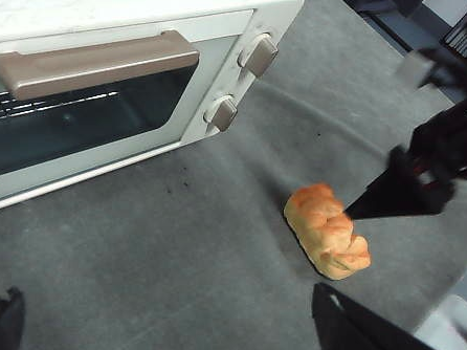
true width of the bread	6 centimetres
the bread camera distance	49 centimetres
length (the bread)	11 centimetres
